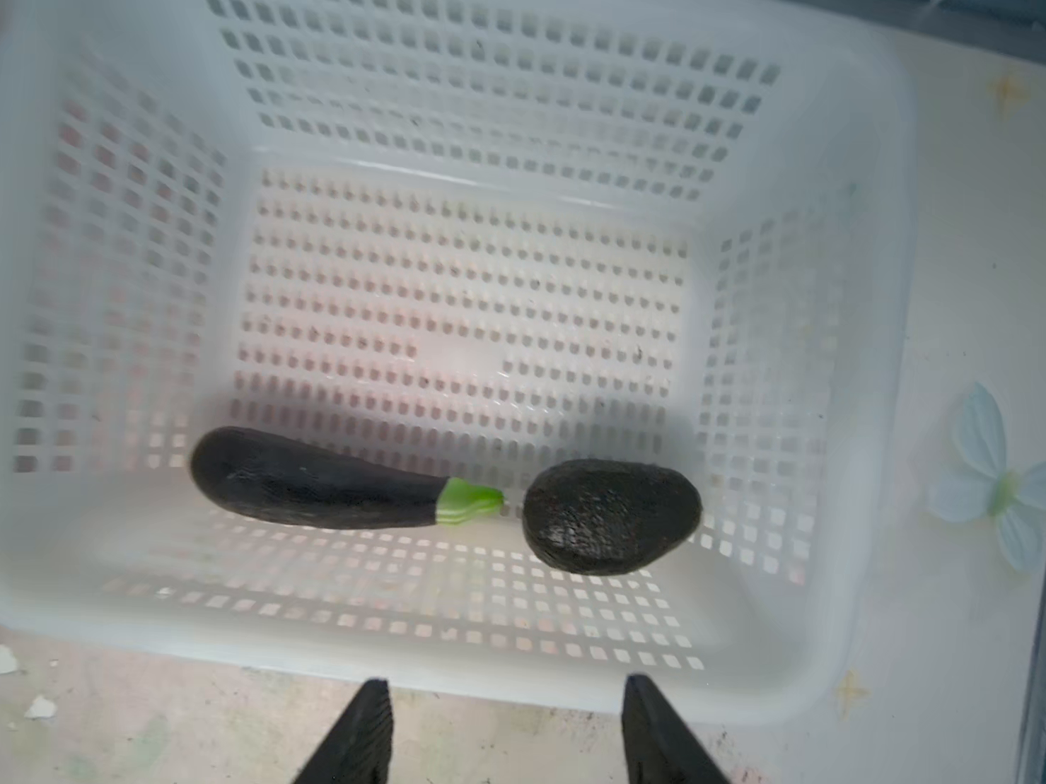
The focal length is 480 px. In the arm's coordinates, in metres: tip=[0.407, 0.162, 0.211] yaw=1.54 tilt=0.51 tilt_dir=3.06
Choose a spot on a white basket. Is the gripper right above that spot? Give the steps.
White basket: pixel (455, 110)
Where the gripper would land: (486, 535)
Offset right in the picture ≈ -0.015 m
Offset up in the picture ≈ 0.210 m
Picture right, in the arm's axes = (cos(yaw), sin(yaw)) = (cos(1.54), sin(1.54)) = (0.031, 1.000)
Picture up, in the arm's axes = (-sin(yaw), cos(yaw)) = (-1.000, 0.031)
Move = offset right * picture right + offset up * picture up = -0.015 * (0.031, 1.000) + 0.210 * (-1.000, 0.031) = (-0.210, -0.008) m
New position = tip + move = (0.407, 0.162) + (-0.210, -0.008) = (0.197, 0.154) m
Length of the move = sqrt((-0.210)^2 + (-0.008)^2) = 0.210 m
Lined up (within 0.02 m)? 0.210 >= 0.02, so no
